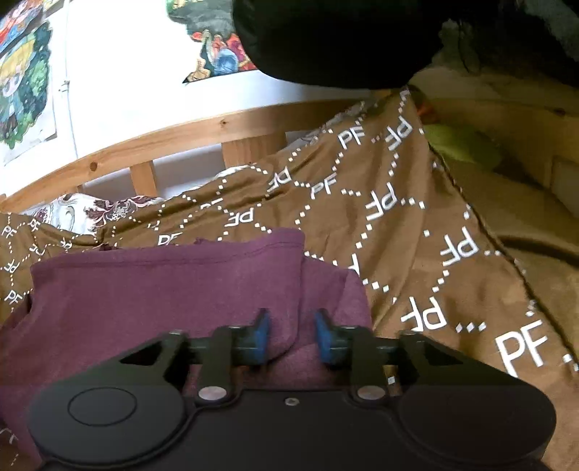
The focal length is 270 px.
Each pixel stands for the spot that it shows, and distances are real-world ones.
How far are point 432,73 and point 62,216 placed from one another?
2.511 ft

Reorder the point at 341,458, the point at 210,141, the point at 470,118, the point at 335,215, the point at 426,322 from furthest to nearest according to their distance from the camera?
1. the point at 210,141
2. the point at 470,118
3. the point at 335,215
4. the point at 426,322
5. the point at 341,458

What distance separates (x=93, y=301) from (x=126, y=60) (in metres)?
0.52

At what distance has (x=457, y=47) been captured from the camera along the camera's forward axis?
215 millimetres

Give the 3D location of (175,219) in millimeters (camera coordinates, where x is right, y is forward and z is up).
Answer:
(-156, 333, 41)

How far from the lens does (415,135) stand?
21.9 cm

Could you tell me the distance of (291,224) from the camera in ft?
0.89

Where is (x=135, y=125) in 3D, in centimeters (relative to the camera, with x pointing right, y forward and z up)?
(-33.9, 46.3, 26.9)

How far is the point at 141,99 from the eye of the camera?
1.450ft

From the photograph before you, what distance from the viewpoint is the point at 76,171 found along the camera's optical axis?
0.42 m

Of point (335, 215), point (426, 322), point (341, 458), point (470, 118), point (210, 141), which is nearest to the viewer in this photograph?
point (341, 458)

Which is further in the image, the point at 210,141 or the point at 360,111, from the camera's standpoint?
the point at 210,141

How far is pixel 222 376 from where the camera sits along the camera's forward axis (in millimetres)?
62

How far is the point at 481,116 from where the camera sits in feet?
0.90

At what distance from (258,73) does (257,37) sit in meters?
0.28

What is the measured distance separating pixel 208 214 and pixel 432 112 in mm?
314

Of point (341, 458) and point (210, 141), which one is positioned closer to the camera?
point (341, 458)

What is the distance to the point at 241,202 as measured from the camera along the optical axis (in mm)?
323

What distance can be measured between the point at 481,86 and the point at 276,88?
38.9cm

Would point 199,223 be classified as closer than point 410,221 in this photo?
No

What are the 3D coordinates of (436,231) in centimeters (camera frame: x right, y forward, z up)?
(11.7, 19.9, 1.5)

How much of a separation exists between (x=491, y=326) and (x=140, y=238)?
0.38 meters

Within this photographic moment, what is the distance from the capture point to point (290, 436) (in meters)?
0.04
